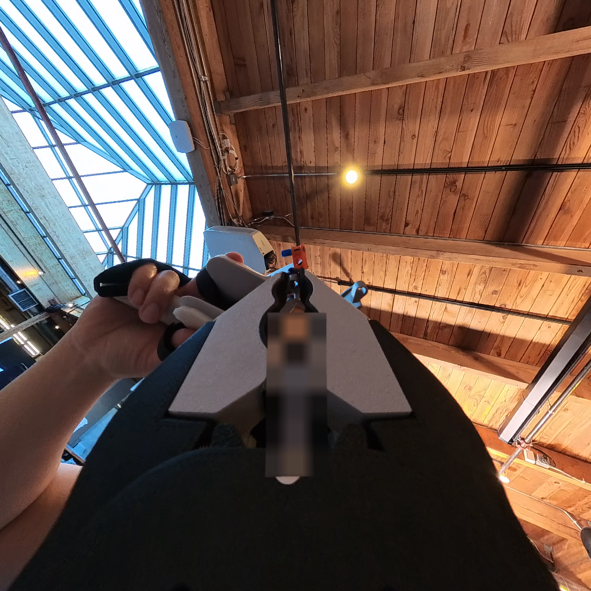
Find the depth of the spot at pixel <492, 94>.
Approximately 5.5ft
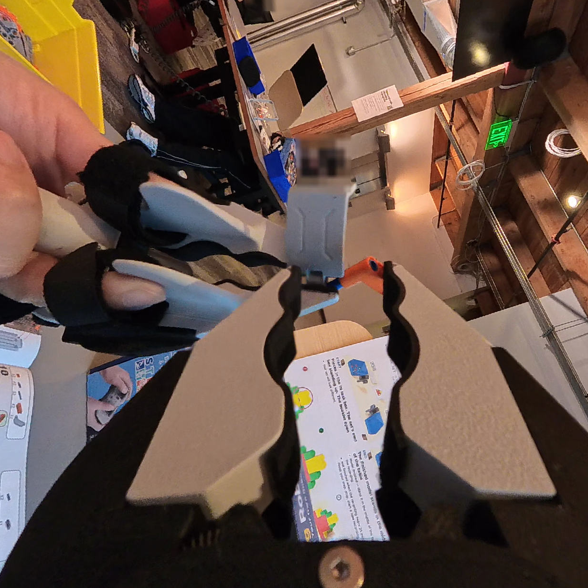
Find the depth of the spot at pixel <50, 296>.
Approximately 0.5ft
